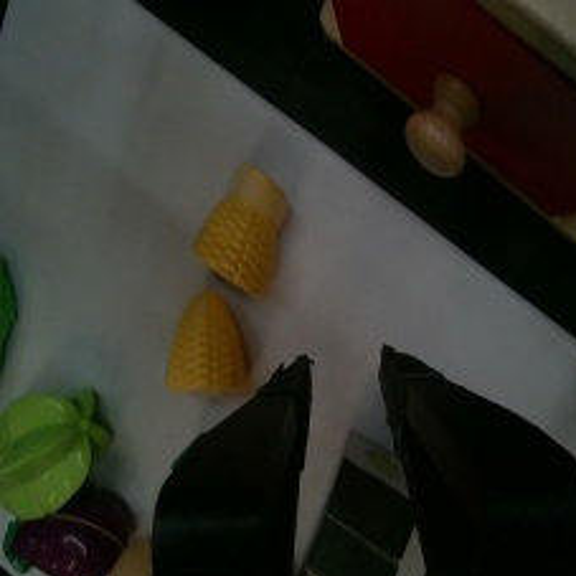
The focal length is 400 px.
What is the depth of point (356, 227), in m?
0.213
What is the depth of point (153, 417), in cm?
23.4
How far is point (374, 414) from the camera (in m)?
0.216
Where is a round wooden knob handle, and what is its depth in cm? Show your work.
Location: (435, 135)
Edge pixels: (411, 116), (463, 131)
Apparent span = √((463 − 411)² + (131 − 116)²) = 54 px
True span ≈ 2.1 cm
Depth = focal length × true span / apparent span = 400 × 2.1 / 54 = 15.6 cm
